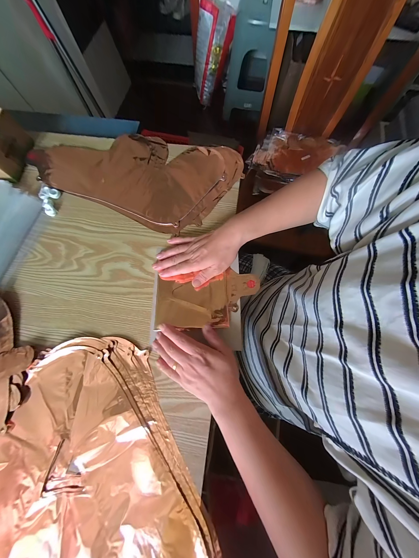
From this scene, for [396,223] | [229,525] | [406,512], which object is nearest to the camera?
[406,512]

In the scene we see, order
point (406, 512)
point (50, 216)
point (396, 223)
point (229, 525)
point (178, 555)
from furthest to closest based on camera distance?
1. point (229, 525)
2. point (50, 216)
3. point (178, 555)
4. point (396, 223)
5. point (406, 512)

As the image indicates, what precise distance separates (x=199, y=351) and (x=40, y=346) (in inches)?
11.77

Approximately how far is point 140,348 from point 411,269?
37.1 centimetres

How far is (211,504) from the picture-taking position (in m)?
0.568

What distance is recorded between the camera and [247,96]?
1417 millimetres

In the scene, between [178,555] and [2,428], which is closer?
[178,555]

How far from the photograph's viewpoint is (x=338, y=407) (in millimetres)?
184

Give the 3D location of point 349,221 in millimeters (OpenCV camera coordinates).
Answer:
(211, -87, 269)

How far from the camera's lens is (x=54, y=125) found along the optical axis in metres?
0.460

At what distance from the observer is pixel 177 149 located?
16.79 inches

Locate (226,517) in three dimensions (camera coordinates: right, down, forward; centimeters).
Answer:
(5.4, 74.5, 55.4)

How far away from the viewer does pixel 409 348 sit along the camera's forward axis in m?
0.152

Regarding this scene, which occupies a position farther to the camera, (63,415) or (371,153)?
(63,415)

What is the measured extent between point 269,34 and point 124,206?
6.058ft

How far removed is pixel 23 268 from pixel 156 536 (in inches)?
20.07

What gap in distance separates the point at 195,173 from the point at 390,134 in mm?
1765

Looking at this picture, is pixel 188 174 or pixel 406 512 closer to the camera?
pixel 406 512

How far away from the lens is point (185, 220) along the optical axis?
380 millimetres

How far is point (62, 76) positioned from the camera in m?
0.807

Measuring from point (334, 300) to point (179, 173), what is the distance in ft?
1.296

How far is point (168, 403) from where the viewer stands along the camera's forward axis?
296mm

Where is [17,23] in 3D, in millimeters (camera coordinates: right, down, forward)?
(-702, -933, 648)
